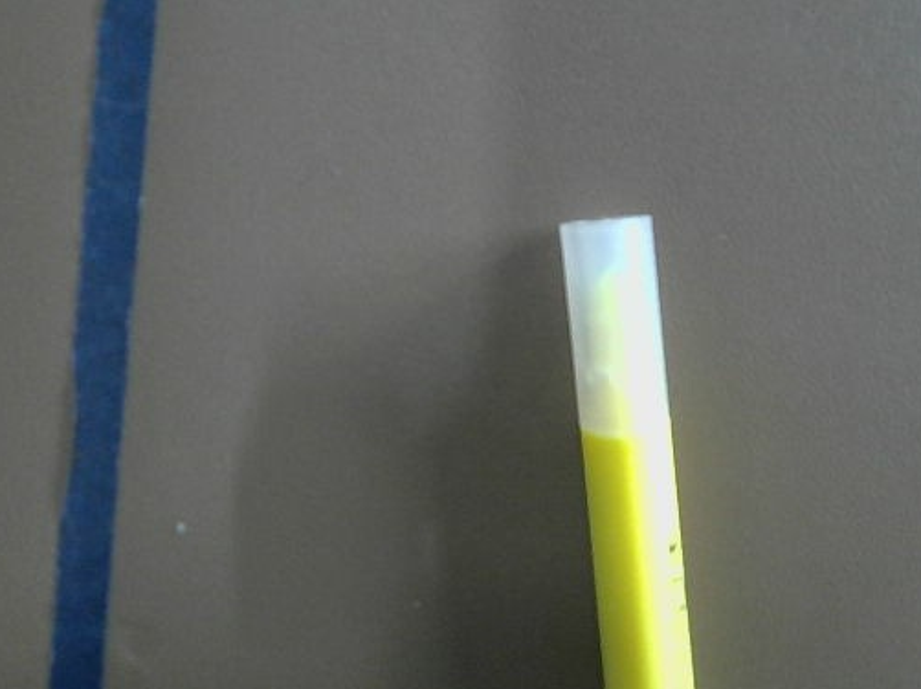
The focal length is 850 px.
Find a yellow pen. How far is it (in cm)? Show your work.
Pixel: (608, 253)
Endpoints: (586, 465), (672, 457)
Size in pixels = √((672 − 586)² + (465 − 457)²) = 86 px
Actual size ≈ 1.5 cm
Distance = focal length × actual size ÷ size in pixels = 850 × 1.5 ÷ 86 = 14.8 cm
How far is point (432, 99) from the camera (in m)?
0.150
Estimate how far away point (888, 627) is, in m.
0.157
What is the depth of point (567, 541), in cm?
15.5
